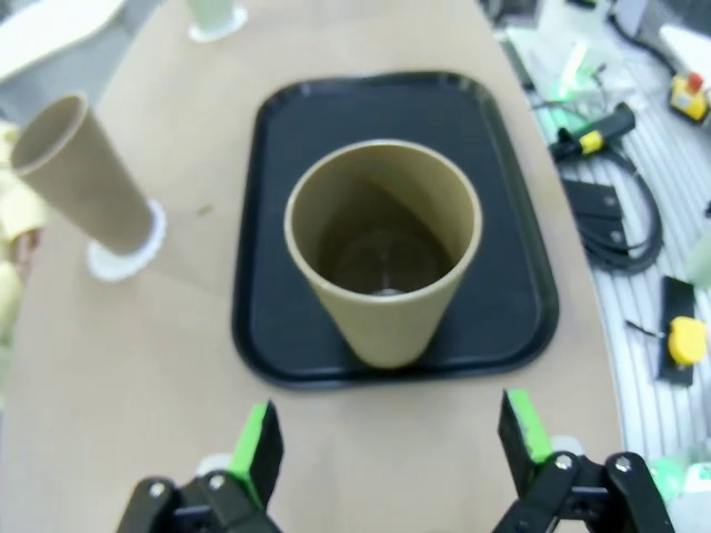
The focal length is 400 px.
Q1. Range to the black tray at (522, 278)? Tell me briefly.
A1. 13 in from the camera.

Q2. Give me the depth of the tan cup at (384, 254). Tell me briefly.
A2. 11 in.

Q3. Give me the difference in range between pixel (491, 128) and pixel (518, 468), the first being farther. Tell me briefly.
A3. About 11 in.

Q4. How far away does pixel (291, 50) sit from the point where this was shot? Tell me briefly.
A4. It's 19 in away.

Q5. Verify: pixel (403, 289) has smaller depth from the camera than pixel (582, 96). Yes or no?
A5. yes

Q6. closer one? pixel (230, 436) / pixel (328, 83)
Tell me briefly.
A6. The nearer one is pixel (230, 436).

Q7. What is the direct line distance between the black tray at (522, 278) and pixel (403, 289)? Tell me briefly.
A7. I'd say 4 in.

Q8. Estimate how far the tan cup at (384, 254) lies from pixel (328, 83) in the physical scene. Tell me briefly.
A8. I get 10 in.

